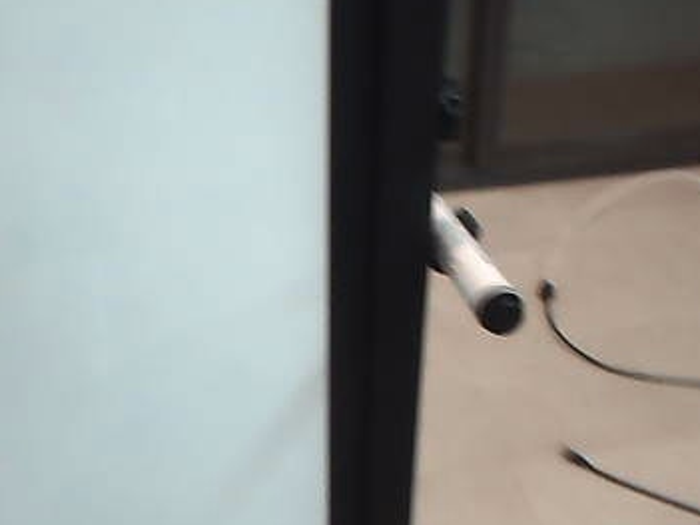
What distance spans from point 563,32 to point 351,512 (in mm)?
1858

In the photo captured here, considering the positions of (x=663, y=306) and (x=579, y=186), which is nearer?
(x=663, y=306)

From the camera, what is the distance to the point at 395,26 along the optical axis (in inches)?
11.23

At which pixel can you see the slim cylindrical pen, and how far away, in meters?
(473, 270), 0.305 meters

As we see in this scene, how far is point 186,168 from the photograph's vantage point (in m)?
0.308

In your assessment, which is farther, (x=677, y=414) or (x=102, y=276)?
(x=677, y=414)

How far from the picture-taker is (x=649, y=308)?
1796 mm

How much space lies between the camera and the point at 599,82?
7.161ft

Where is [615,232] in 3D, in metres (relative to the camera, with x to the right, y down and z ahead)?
(0.587, -0.066, 2.061)

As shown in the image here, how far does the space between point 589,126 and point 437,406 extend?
100.4 cm

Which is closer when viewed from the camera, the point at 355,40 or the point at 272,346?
the point at 355,40

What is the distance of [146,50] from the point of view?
285 mm

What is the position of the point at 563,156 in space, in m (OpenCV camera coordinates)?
(0.518, -0.257, 2.254)

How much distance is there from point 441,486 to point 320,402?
104.9cm

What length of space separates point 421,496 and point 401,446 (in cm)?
101.8

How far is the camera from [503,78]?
6.919 ft

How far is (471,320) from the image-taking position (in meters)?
1.763

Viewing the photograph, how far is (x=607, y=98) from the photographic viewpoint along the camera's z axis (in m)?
2.211
